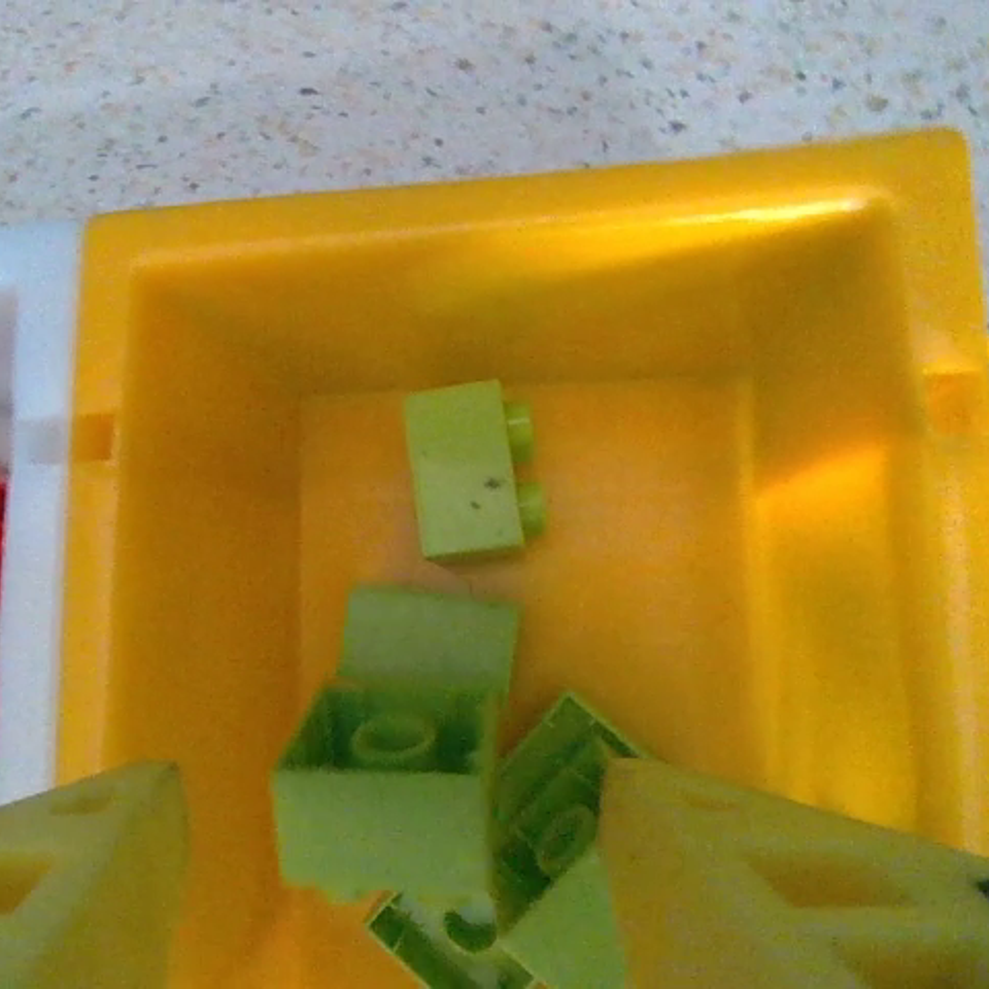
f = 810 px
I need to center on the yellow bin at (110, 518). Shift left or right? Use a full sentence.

Aligning the TCP with the yellow bin at (110, 518) requires a shift to the left.

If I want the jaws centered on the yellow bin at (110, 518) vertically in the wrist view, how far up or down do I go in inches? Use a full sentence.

According to the wrist camera, the yellow bin at (110, 518) sits relative to the claw's center line at 0.8 inches up.

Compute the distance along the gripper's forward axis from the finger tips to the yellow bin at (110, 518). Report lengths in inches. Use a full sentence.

Only counting the approach direction, the yellow bin at (110, 518) is forward of the fingertip plane by 1.3 inches.

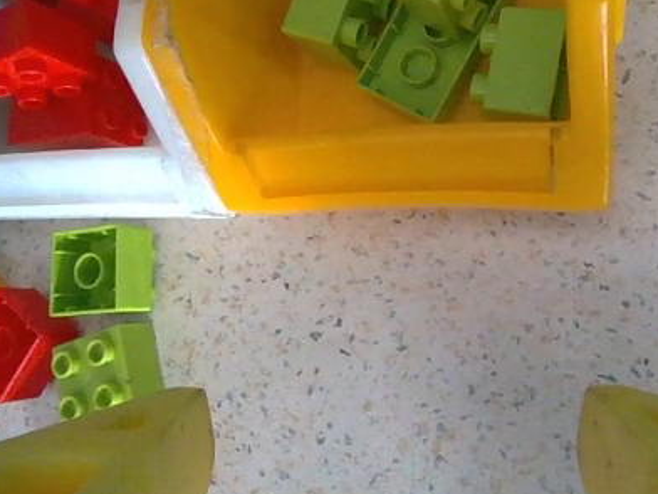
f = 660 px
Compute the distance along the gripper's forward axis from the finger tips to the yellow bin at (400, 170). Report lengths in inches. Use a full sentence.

Only counting the approach direction, the yellow bin at (400, 170) is forward of the fingertip plane by 4.0 inches.

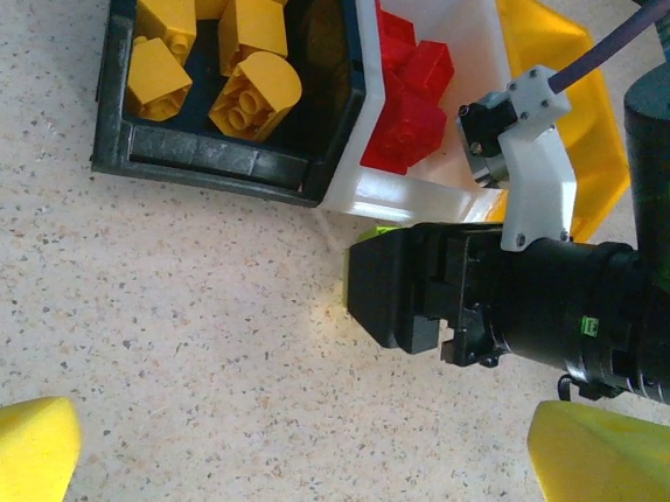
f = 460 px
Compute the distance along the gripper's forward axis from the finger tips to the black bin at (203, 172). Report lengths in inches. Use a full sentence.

Only counting the approach direction, the black bin at (203, 172) is forward of the fingertip plane by 5.9 inches.

